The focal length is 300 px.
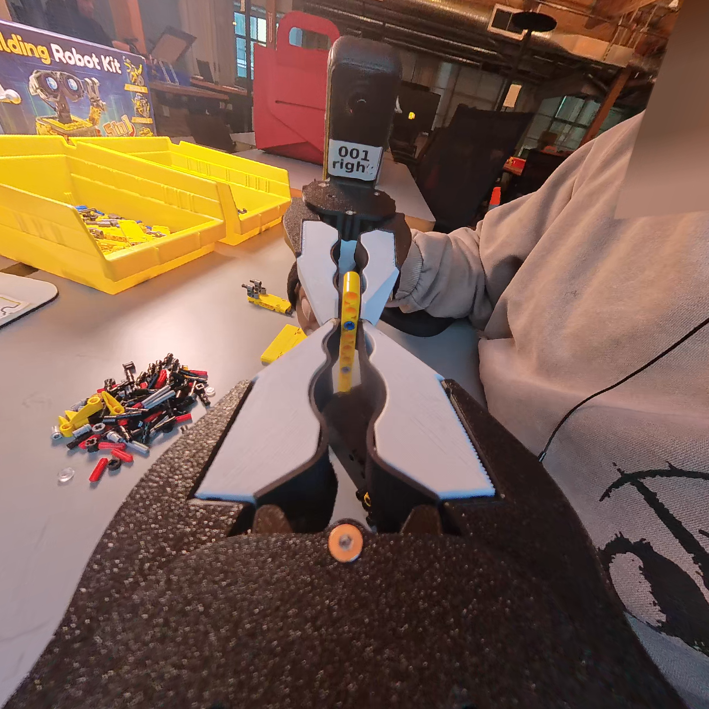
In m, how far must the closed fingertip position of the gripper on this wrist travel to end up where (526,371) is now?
0.213

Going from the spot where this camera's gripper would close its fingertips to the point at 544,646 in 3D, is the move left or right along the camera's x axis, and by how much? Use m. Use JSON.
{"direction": "right", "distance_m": 0.026}

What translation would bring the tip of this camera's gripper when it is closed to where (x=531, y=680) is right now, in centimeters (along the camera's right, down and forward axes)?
(2.3, 5.7, -11.4)

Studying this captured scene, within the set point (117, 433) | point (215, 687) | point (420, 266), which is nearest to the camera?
point (215, 687)

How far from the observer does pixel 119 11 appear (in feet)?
1.651

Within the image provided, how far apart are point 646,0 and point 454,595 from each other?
22.633 feet

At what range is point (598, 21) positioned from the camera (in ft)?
14.421

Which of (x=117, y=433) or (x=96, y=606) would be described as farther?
(x=117, y=433)

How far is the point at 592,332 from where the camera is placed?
0.225 metres

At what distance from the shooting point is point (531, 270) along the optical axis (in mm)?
309

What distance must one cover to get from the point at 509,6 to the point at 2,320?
7191 mm

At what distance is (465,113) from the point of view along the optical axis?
1182 millimetres

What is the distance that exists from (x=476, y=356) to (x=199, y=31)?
3028 mm

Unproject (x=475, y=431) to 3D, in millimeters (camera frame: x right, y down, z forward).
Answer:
(32, 20, 79)

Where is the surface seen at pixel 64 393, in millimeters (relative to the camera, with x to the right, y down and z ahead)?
(-238, 32, 245)

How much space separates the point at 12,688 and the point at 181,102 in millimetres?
975

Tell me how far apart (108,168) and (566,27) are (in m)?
7.125

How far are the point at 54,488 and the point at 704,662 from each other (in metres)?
0.379

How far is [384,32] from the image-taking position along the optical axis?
478.7 centimetres

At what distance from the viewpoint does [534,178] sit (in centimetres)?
292.9

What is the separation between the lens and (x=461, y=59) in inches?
194.37

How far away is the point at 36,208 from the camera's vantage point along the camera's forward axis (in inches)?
11.61

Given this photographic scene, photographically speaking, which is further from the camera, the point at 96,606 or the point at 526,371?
the point at 526,371

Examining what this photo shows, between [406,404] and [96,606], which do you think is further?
[406,404]

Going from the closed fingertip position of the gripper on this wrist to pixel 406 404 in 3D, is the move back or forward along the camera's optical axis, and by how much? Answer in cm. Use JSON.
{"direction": "back", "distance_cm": 6.5}

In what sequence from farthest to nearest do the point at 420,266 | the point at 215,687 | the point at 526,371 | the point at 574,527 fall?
the point at 420,266
the point at 526,371
the point at 574,527
the point at 215,687

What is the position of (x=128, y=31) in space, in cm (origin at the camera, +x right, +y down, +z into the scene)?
(-39.6, -56.7, 52.1)
